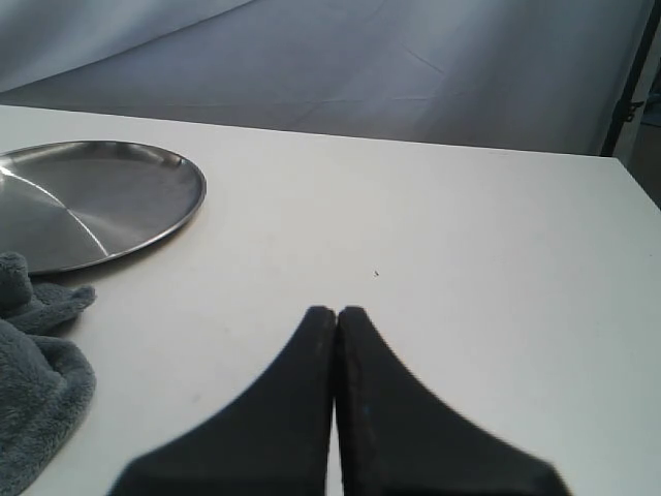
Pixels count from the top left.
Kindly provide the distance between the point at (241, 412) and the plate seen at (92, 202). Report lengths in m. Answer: 0.408
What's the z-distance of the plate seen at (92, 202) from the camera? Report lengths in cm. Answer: 43.1
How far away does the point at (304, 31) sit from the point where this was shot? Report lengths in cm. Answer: 73.7
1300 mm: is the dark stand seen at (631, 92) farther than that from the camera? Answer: no
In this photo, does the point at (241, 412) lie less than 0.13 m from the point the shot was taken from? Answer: yes
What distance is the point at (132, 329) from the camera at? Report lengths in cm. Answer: 30.2
